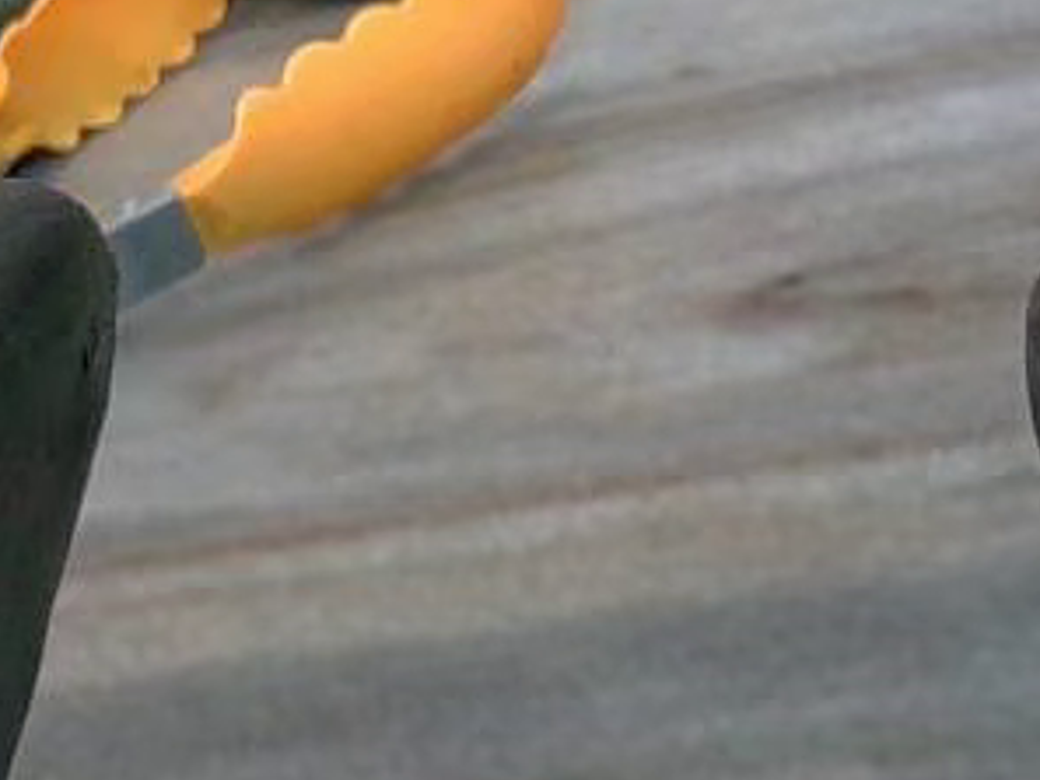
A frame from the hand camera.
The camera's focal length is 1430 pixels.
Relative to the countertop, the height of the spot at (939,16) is 0 mm.
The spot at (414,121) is 18 mm above the countertop.
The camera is 139 mm above the countertop.
